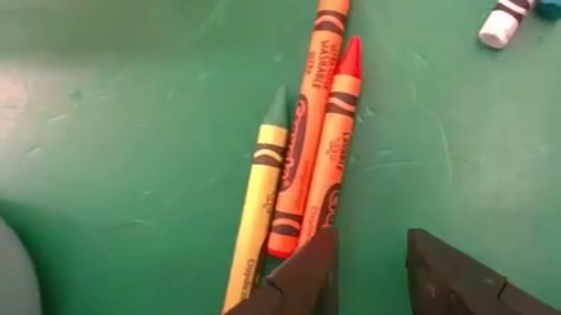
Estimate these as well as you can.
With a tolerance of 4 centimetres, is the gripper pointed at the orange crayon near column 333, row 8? no
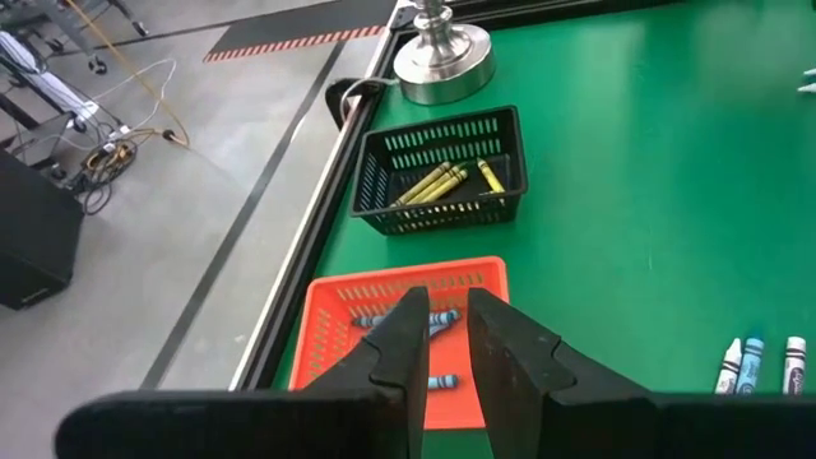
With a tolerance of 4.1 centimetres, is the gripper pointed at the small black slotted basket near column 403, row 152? yes
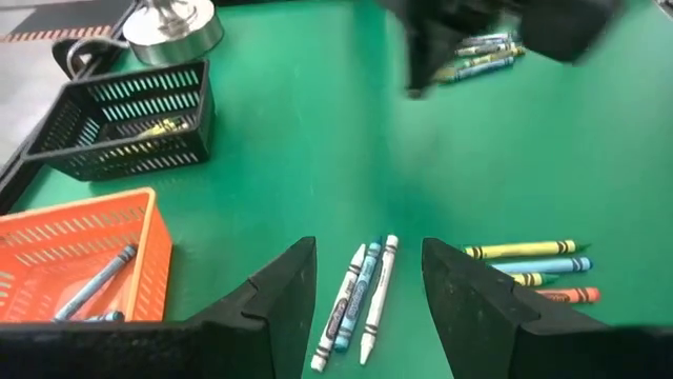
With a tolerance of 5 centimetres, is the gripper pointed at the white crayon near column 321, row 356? no
